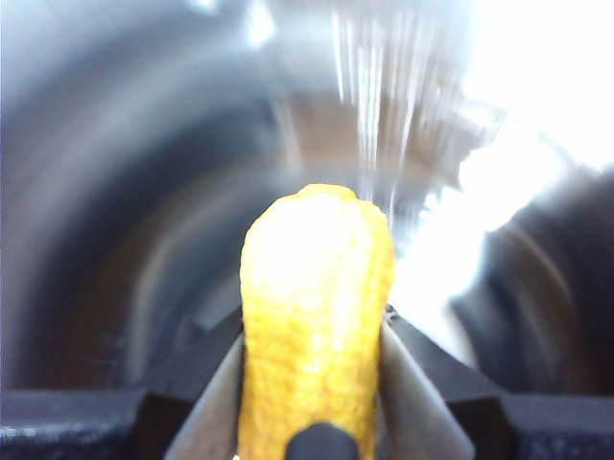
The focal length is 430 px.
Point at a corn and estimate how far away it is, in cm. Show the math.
Position in the image: (317, 316)
Edge pixels: (243, 321), (381, 323)
Apparent size = √((381 − 243)² + (323 − 321)²) = 138 px
Physical size ≈ 3.3 cm
Depth = focal length × physical size / apparent size = 430 × 3.3 / 138 = 10.3 cm
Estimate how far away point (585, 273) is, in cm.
14.6
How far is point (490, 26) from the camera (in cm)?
13.6
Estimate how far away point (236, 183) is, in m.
0.187
